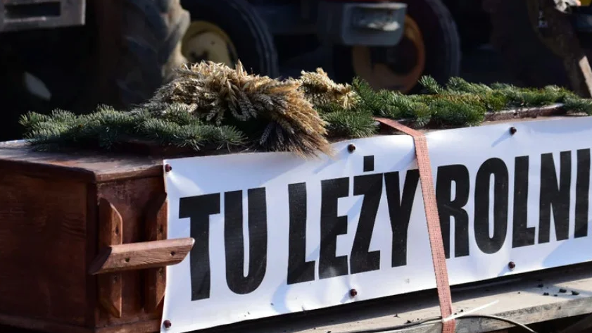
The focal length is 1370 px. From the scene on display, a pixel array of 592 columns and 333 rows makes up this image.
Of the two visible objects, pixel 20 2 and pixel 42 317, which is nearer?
pixel 42 317

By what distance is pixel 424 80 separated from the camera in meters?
3.08

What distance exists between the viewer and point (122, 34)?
5874 mm

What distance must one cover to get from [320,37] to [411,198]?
478 cm

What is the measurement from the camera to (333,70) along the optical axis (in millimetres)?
8711

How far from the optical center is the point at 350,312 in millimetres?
2678

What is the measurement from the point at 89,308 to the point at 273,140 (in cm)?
47

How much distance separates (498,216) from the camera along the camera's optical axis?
9.33 ft

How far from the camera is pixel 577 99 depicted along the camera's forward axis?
3.04m

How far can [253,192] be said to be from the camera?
2.45m

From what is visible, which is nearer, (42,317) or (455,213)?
(42,317)

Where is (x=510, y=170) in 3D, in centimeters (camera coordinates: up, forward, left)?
(-1, 284, -45)

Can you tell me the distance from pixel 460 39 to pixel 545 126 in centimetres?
800

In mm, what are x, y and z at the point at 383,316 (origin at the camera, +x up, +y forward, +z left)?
(-292, 2661, -170)

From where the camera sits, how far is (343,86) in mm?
2818

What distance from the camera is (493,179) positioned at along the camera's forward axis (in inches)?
111

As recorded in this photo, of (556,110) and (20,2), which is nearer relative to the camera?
(556,110)

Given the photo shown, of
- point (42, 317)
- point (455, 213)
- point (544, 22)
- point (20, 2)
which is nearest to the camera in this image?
point (42, 317)

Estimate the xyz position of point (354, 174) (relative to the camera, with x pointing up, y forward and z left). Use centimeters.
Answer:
(-1, 259, -11)

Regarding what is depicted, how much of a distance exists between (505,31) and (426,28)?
895mm

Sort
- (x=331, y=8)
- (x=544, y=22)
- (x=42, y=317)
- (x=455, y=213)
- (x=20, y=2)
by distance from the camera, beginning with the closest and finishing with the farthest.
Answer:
(x=42, y=317) → (x=455, y=213) → (x=544, y=22) → (x=20, y=2) → (x=331, y=8)

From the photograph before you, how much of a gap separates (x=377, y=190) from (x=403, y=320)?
0.26m

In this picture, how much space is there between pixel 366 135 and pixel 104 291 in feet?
2.08
